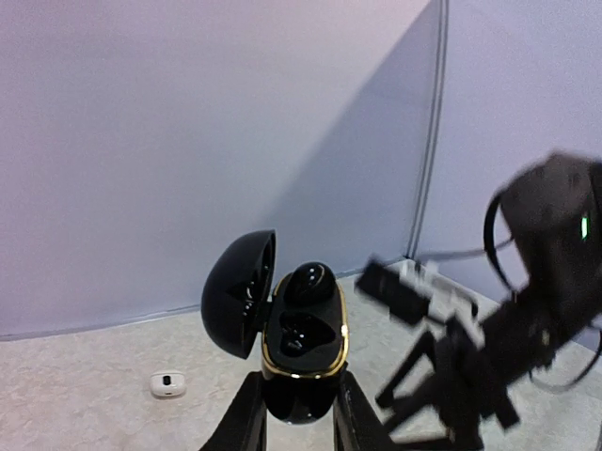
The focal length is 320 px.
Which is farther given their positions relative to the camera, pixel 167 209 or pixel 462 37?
pixel 462 37

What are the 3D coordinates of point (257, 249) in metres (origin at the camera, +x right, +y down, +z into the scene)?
(-0.012, 0.009, 0.096)

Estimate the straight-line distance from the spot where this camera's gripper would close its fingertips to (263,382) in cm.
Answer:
2.2

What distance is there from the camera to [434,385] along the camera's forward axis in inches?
6.39

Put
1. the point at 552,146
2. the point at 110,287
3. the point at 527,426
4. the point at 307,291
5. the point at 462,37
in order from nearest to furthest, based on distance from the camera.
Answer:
the point at 307,291 → the point at 527,426 → the point at 110,287 → the point at 552,146 → the point at 462,37

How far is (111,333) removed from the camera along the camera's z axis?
496 mm

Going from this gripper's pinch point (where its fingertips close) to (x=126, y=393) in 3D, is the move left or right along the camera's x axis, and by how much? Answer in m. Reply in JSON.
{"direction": "left", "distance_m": 0.253}

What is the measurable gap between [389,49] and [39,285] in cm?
95.9

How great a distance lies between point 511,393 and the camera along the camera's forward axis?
423 millimetres

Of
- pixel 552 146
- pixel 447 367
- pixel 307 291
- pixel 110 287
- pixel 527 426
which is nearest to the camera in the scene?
pixel 307 291

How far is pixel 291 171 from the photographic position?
687 millimetres

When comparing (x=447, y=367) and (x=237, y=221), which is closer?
(x=447, y=367)

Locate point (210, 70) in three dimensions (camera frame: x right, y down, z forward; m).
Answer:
(-0.159, -0.271, 0.521)

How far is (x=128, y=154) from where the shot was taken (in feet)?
1.60

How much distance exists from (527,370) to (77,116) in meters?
0.63

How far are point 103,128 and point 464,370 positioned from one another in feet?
1.85

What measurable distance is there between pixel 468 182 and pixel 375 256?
1.186ft

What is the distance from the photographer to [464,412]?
152 mm

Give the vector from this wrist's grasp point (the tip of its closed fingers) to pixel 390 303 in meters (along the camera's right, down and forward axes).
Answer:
(0.061, 0.003, 0.110)

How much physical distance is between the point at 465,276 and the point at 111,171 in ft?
3.16

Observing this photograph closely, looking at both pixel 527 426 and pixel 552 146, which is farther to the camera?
pixel 552 146

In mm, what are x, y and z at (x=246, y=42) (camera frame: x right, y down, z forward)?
(-98, -339, 539)

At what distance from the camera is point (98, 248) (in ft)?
1.63

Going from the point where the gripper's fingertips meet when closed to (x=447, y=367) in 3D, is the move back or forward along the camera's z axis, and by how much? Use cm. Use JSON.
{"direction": "forward", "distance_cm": 7.0}

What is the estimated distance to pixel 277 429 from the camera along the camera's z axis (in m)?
0.37

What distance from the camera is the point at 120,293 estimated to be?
54.3 cm

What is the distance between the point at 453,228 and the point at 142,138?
87.5 centimetres
